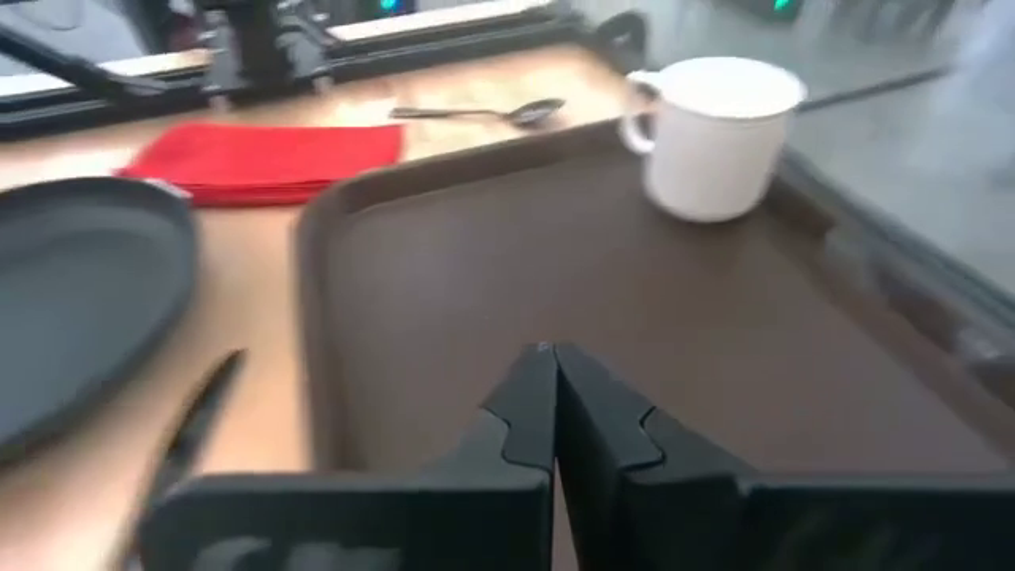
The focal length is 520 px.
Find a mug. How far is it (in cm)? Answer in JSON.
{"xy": [714, 135], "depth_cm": 32.4}
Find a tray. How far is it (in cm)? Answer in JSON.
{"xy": [635, 302], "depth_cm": 32.3}
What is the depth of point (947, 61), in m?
2.562
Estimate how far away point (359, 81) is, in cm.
57.6
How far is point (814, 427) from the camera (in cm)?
25.9
